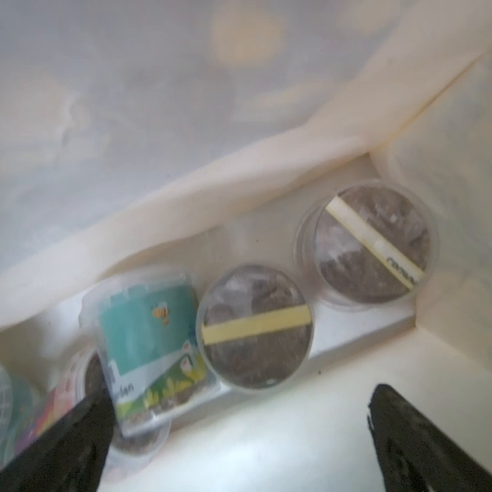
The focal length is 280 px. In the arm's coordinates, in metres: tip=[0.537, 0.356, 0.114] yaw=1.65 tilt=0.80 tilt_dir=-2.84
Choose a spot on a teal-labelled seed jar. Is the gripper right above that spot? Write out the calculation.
Teal-labelled seed jar: at (140, 308)
Spot straight below the gripper: (258, 386)
Offset right in the image ≈ -0.056 m
Offset up in the image ≈ 0.033 m
Image right, in the arm's axes = (cos(yaw), sin(yaw)) = (cos(1.65), sin(1.65)) = (-0.079, 0.997)
Image up, in the arm's axes = (-sin(yaw), cos(yaw)) = (-0.997, -0.079)
Move = offset right * image right + offset up * image up = -0.056 * (-0.079, 0.997) + 0.033 * (-0.997, -0.079) = (-0.028, -0.058) m
Target = tip + move = (0.537, 0.356) + (-0.028, -0.058) = (0.509, 0.298) m
Distance to move = sqrt((-0.028)^2 + (-0.058)^2) = 0.064 m
Lined up (within 0.02 m)? 0.064 >= 0.02, so no
